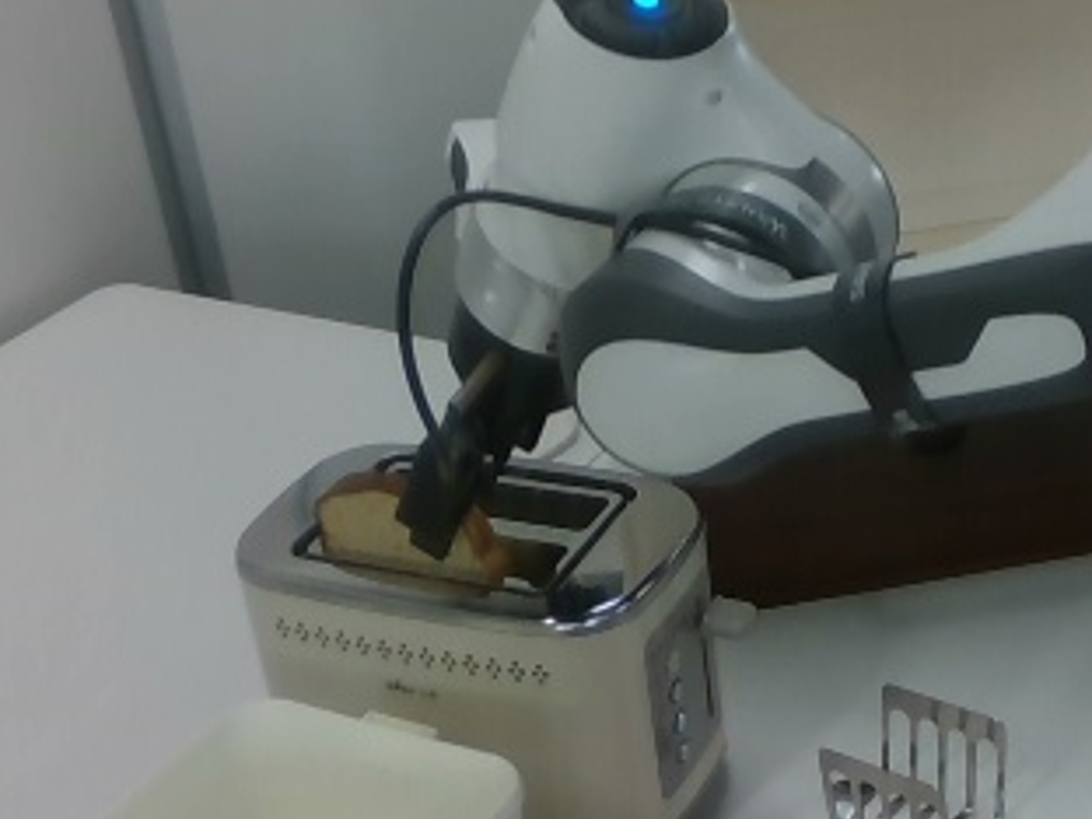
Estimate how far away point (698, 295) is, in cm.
81.7
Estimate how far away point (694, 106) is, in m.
0.858
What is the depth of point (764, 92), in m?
0.871
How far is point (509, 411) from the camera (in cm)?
101.6
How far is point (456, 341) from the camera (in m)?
1.011
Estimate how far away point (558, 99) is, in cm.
86.0
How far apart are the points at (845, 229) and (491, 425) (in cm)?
23.3
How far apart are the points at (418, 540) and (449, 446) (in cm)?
8.6
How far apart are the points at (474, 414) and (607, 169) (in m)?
0.190
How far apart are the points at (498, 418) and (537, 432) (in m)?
0.121
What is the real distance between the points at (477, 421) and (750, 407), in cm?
24.9
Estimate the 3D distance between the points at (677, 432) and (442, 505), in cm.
23.2
